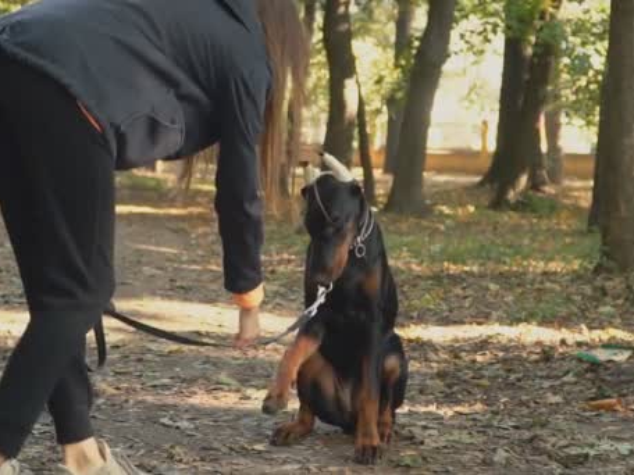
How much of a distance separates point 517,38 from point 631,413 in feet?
58.8

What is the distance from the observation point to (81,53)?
3.87m

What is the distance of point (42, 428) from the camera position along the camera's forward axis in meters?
6.05

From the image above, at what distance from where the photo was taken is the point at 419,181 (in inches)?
902

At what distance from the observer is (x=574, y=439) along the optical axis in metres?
6.26

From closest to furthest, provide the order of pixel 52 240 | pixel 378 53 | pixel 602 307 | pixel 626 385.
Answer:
pixel 52 240 → pixel 626 385 → pixel 602 307 → pixel 378 53

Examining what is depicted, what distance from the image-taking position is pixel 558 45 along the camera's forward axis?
2258cm

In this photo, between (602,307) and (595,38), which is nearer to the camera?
(602,307)

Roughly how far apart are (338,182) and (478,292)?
7.13m

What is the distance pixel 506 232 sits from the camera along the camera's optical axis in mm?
20178

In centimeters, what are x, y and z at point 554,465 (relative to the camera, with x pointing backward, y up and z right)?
(-582, -100, 103)

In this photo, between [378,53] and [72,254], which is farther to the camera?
[378,53]

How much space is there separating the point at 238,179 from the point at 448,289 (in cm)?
873

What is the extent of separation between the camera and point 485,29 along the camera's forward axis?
80.9 ft

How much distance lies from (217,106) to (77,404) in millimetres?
1134

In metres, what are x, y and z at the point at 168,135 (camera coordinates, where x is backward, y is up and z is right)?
(-4.06, 0.31, -0.45)

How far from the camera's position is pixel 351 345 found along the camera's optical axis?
583 cm

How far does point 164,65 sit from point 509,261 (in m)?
11.5

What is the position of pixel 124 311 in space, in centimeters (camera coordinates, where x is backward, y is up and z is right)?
(-1077, -59, -154)

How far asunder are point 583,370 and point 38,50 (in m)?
5.15

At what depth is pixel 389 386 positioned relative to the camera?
235 inches

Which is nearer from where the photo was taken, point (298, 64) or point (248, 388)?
point (298, 64)

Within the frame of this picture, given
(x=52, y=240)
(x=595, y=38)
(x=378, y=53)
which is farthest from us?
(x=378, y=53)
